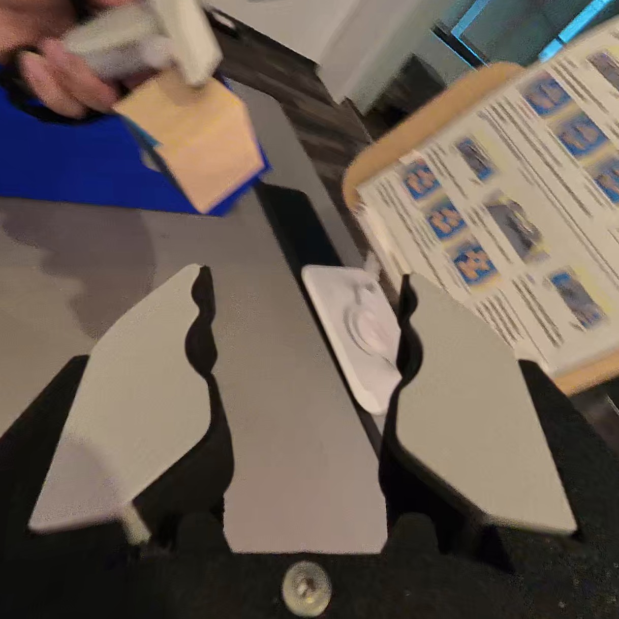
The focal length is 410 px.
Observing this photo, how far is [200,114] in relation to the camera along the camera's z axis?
0.529 ft

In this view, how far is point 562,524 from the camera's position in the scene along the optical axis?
60 millimetres

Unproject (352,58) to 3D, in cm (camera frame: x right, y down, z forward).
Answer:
(33.8, -197.8, 319.7)

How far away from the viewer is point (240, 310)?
0.477m

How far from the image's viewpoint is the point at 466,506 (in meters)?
0.063

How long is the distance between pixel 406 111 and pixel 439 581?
14.357ft

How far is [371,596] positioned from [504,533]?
2.4 centimetres

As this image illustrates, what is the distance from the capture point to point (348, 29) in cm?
318.2

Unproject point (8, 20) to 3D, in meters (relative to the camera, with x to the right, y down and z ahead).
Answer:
(-0.159, -0.154, 0.215)

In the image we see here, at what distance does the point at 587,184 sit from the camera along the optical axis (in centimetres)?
38.9

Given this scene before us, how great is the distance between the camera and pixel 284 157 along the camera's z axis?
733 mm

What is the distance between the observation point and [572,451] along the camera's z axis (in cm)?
7.1

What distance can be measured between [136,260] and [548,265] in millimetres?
412

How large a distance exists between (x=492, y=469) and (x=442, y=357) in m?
0.028

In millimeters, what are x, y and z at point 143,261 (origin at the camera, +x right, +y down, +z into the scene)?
(-176, -51, 433)

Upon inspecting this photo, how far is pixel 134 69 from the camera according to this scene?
22.4 centimetres
